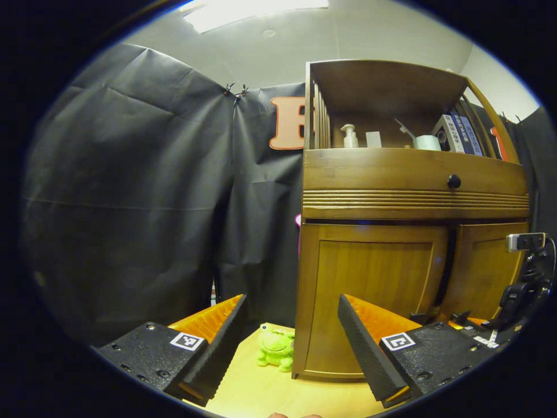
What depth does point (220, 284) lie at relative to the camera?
67.7 cm

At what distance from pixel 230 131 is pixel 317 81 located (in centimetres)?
46.8

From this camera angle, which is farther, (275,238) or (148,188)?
(275,238)

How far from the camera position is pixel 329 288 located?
320 mm

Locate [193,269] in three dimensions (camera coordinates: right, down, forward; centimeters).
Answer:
(-29.7, 23.1, 56.2)

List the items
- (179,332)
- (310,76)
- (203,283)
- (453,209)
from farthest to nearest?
1. (203,283)
2. (310,76)
3. (453,209)
4. (179,332)

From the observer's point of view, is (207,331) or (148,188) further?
(148,188)

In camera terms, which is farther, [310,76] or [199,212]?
[199,212]

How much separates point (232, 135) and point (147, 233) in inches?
23.84

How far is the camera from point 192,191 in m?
0.599

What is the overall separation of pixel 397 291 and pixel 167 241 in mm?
622

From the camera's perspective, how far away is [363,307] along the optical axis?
0.109 m

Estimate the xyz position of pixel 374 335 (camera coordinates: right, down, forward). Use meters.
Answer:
(0.052, 0.082, 0.071)

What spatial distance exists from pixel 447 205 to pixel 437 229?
5.3cm

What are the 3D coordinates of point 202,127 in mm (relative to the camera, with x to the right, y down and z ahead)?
(-315, -374, 646)

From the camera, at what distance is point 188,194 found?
586 mm

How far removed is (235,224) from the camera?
73.4 centimetres

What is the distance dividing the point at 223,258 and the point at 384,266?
596 millimetres

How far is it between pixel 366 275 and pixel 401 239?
0.098 m

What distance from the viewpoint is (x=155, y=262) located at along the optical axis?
452 millimetres

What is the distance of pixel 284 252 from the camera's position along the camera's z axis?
75.9cm

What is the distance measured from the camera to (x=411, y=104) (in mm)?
468

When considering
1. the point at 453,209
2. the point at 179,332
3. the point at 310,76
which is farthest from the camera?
the point at 310,76
